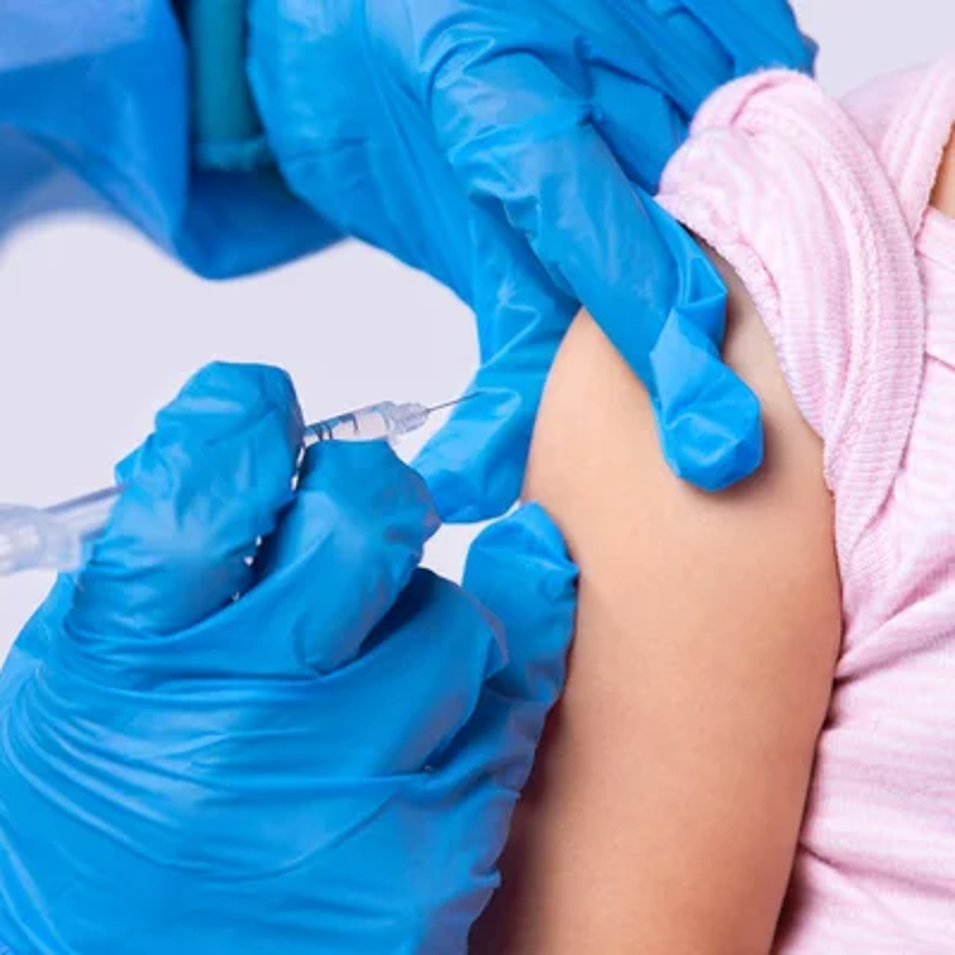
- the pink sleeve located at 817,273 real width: 3.9 cm
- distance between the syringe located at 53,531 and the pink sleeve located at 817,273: 18.5 cm
